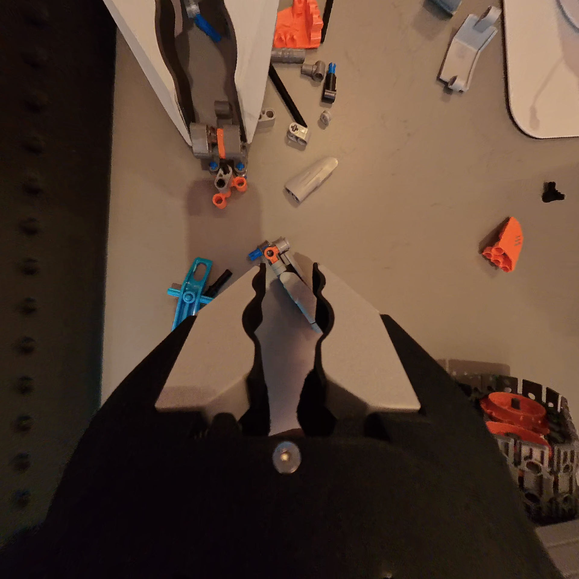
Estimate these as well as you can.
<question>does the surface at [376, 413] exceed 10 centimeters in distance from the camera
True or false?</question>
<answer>False</answer>
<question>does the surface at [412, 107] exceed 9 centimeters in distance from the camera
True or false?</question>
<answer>True</answer>
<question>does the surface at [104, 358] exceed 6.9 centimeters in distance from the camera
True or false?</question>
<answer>True</answer>
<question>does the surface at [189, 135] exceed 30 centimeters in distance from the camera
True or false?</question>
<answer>False</answer>
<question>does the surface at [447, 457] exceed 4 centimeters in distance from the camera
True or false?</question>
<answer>True</answer>
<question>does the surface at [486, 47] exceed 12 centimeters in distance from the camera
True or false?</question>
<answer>True</answer>
